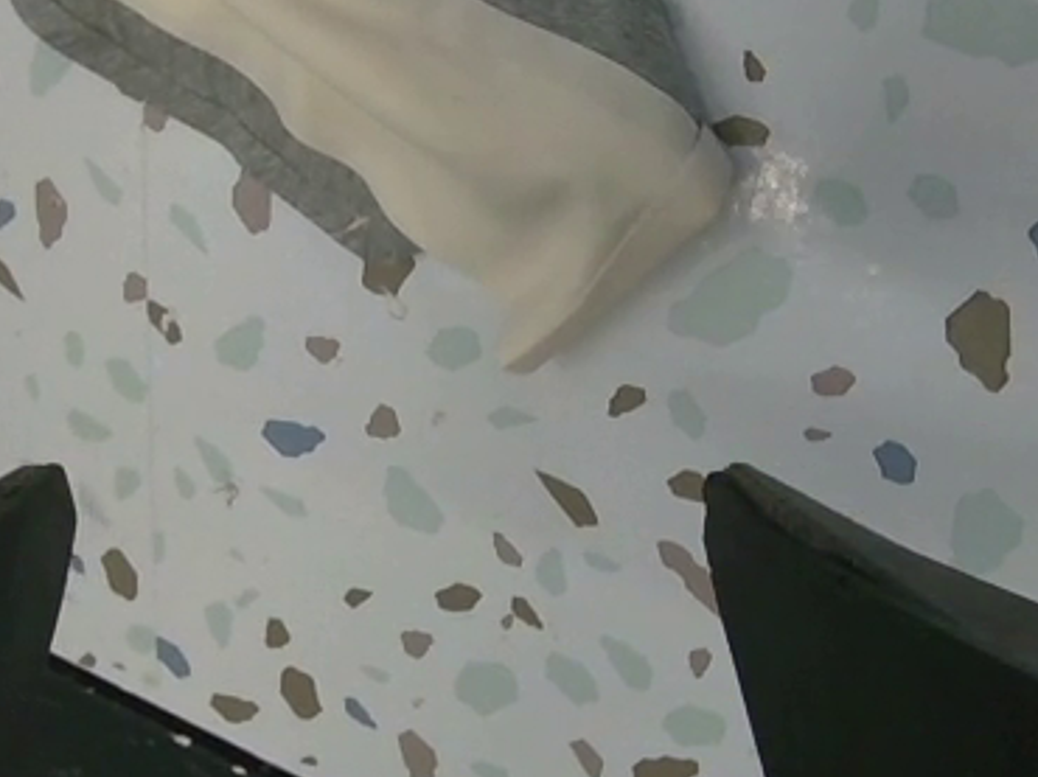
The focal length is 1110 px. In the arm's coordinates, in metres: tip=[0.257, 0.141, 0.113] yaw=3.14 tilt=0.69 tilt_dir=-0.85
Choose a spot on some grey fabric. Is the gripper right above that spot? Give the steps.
Grey fabric: at (93, 29)
Where the gripper would land: (593, 297)
Error right in the image ≈ -0.127 m
Error up in the image ≈ 0.046 m
Image right, in the arm's axes = (cos(yaw), sin(yaw)) = (cos(3.14), sin(3.14)) = (-1.000, 0.002)
Image up, in the arm's axes = (-sin(yaw), cos(yaw)) = (-0.002, -1.000)
Move = error right × image right + error up × image up = -0.127 × (-1.000, 0.002) + 0.046 × (-0.002, -1.000) = (0.127, -0.046) m
New position = tip + move = (0.257, 0.141) + (0.127, -0.046) = (0.384, 0.095) m
Length of the move = √(0.127² + (-0.046)²) = 0.135 m
Lined up (within 0.02 m)? 0.135 ≥ 0.02, so no
